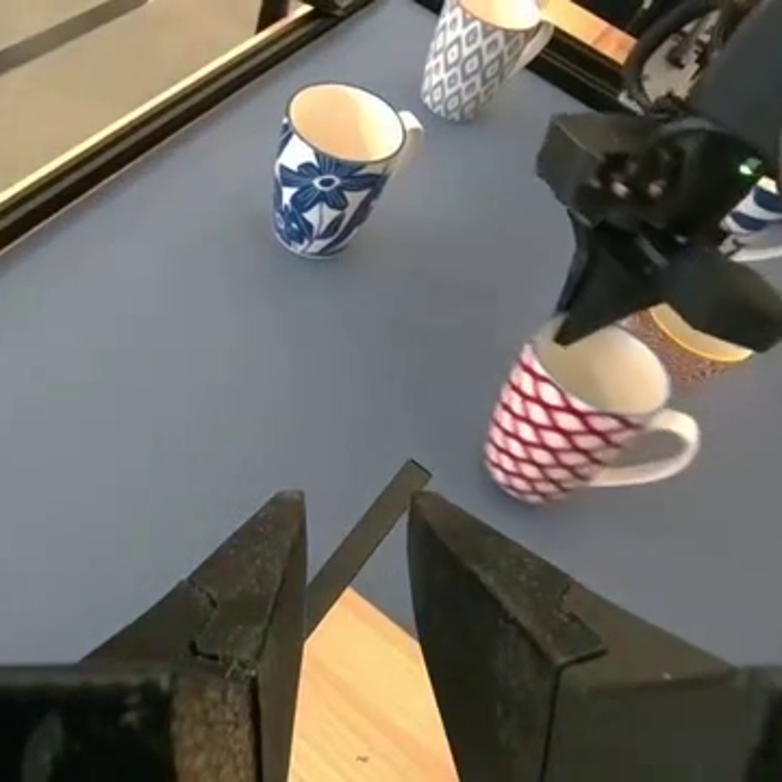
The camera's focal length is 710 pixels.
If this photo were printed on clear film and viewed from the front, would the red-and-white patterned coffee mug @ (585, 392) be on the right or left of the blue-flowered mug @ (348, 140)?
Answer:
right
Answer false or true: the blue-flowered mug @ (348, 140) is to the left of the red-and-white patterned coffee mug @ (585, 392).
Answer:
true
